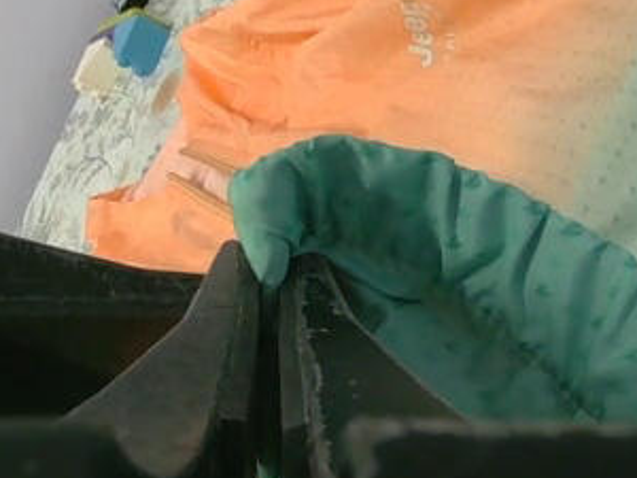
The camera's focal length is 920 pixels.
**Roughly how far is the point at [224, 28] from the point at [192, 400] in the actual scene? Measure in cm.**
About 43.2 cm, straight-line.

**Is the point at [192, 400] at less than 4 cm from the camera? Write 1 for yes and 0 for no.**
0

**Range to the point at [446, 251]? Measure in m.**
I'd estimate 0.138 m.

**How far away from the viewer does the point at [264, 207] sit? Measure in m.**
Estimated at 0.130 m.

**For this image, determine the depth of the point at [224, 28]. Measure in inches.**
The point at [224, 28] sits about 19.4 in away.

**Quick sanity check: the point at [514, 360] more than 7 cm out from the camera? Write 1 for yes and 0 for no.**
1

